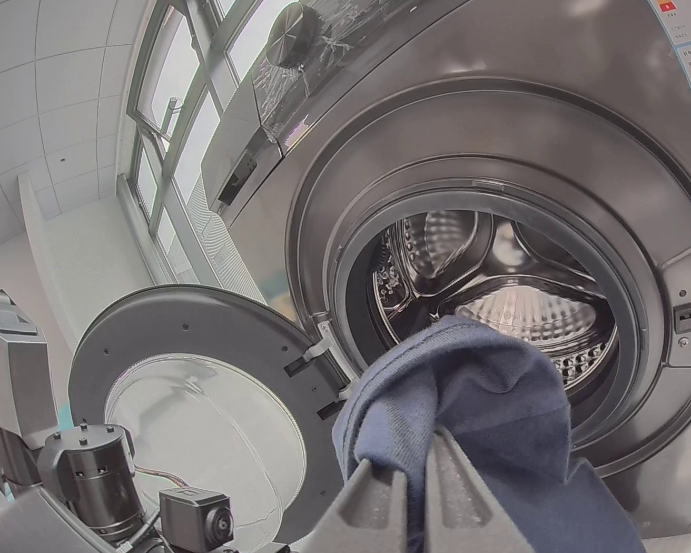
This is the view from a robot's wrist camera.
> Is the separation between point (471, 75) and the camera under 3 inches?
No
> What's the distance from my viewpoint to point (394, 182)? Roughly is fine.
21 centimetres
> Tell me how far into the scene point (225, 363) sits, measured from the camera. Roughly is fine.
33 centimetres
